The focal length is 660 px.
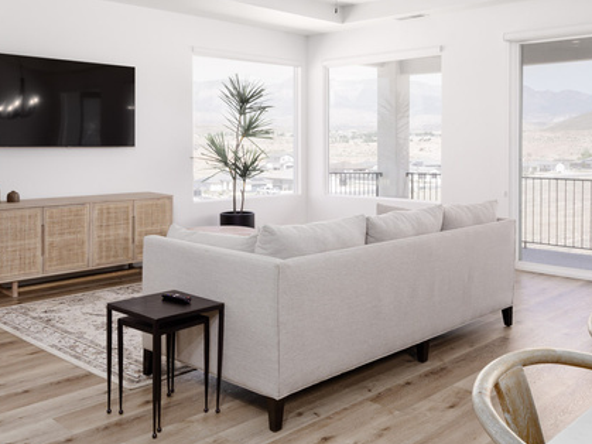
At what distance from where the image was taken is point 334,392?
3506mm

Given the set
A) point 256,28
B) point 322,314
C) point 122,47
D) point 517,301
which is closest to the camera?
point 322,314

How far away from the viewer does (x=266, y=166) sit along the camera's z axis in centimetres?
807

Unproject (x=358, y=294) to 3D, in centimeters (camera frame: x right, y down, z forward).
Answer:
(30, 34, 335)

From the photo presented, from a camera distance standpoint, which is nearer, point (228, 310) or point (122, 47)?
point (228, 310)

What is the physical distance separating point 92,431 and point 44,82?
381cm

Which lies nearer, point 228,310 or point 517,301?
point 228,310

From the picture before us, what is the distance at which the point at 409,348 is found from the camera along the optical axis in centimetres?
392

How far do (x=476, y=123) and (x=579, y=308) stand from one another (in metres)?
2.33

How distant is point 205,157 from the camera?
24.5 feet

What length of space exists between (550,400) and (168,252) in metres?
2.05

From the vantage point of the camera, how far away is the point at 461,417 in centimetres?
319

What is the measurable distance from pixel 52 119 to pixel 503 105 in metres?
4.33

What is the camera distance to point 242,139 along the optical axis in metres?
7.53

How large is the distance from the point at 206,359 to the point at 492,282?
207 centimetres

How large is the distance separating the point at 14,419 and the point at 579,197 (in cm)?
522

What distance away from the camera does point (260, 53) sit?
7828mm

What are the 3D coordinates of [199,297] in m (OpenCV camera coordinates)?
(-0.48, 0.36, 3.31)

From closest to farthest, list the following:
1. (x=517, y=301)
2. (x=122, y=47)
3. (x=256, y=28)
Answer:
(x=517, y=301) < (x=122, y=47) < (x=256, y=28)

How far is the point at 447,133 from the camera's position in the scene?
705 cm

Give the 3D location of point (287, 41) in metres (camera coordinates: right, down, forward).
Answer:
(-0.11, -2.29, 8.13)

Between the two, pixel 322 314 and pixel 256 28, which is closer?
pixel 322 314

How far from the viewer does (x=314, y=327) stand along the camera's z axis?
3.15 metres
